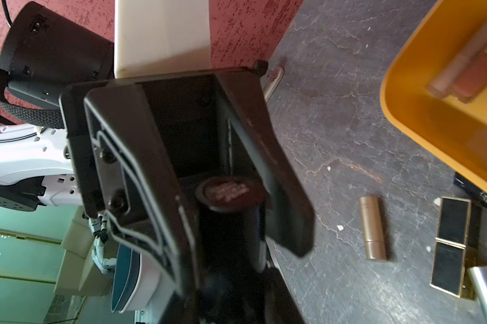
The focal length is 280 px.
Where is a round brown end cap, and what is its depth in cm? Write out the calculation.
Position in the image: (230, 195)
Endpoints: (195, 194), (265, 194)
Apparent span = 265 - 195 = 70 px
Real span: about 1.9 cm
Depth = focal length * real span / apparent span = 280 * 1.9 / 70 = 7.6 cm
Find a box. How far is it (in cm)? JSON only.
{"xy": [481, 133], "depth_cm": 25.9}
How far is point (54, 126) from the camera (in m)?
0.28
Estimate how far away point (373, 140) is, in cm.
35.9
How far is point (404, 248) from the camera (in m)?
0.29
